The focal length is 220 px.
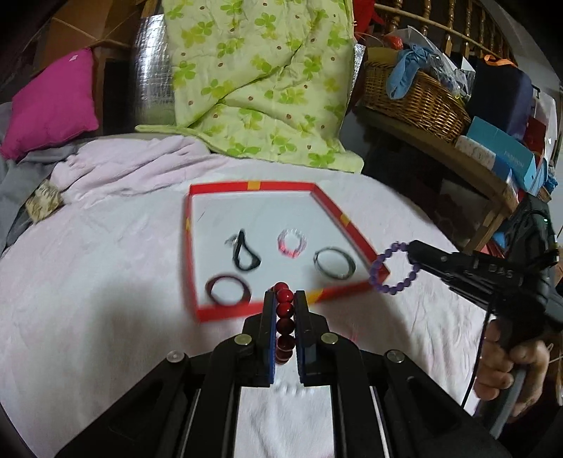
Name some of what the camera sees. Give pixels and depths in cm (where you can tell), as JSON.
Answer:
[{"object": "red box", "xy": [253, 186], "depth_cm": 42.0}, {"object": "red bead bracelet", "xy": [284, 316]}, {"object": "bed", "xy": [106, 282], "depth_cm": 21.1}, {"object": "purple bead bracelet", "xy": [394, 267]}]

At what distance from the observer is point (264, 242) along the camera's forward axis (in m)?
0.321

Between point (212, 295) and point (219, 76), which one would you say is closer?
point (212, 295)

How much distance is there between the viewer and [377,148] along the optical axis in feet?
3.439

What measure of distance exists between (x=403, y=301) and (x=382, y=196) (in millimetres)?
411

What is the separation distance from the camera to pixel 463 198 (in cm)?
66.1

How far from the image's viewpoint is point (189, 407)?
5.6 cm

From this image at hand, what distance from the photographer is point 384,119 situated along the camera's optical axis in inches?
28.06

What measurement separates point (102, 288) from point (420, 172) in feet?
3.998

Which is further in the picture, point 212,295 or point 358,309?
point 358,309

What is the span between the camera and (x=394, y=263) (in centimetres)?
36.2

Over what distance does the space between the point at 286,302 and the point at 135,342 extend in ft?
0.593

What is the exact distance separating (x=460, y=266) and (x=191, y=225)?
34.5 cm

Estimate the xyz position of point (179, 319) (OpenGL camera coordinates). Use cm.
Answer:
(-11.3, -8.6, -21.0)

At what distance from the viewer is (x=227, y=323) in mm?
221

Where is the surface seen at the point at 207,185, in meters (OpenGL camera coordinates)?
(-0.140, 0.107, -0.383)

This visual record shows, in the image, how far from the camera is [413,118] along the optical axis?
0.563 metres

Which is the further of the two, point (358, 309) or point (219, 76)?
point (219, 76)
